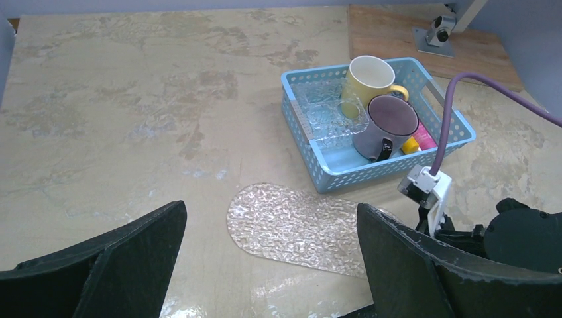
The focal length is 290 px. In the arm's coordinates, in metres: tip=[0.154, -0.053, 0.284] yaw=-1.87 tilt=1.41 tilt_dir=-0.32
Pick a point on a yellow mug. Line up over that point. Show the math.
Yellow mug: at (371, 76)
Spot straight below the gripper: (249, 289)
Error right in the picture ≈ 0.195 m
Error up in the picture ≈ 0.349 m
Picture right, in the arm's axes = (cos(yaw), sin(yaw)) = (cos(-1.87), sin(-1.87)) = (-0.295, -0.956)
Picture up, in the arm's axes = (-sin(yaw), cos(yaw)) = (0.956, -0.295)
Move = error right · picture right + error up · picture up = 0.195 · (-0.295, -0.956) + 0.349 · (0.956, -0.295) = (0.276, -0.289) m
Goal = tip + move = (0.154, -0.053) + (0.276, -0.289) = (0.430, -0.342) m
Distance to move = √(0.276² + (-0.289)²) = 0.400 m
Lined up already (within 0.02 m)? 0.400 ≥ 0.02, so no
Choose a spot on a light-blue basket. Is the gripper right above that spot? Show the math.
Light-blue basket: at (340, 175)
Spot straight below the gripper: (249, 289)
Error right in the picture ≈ 0.119 m
Error up in the picture ≈ 0.146 m
Picture right, in the arm's axes = (cos(yaw), sin(yaw)) = (cos(-1.87), sin(-1.87)) = (-0.295, -0.956)
Picture up, in the arm's axes = (-sin(yaw), cos(yaw)) = (0.956, -0.295)
Move = error right · picture right + error up · picture up = 0.119 · (-0.295, -0.956) + 0.146 · (0.956, -0.295) = (0.104, -0.157) m
Goal = tip + move = (0.154, -0.053) + (0.104, -0.157) = (0.258, -0.210) m
Distance to move = √(0.104² + (-0.157)²) = 0.188 m
Lined up (within 0.02 m)? 0.188 ≥ 0.02, so no
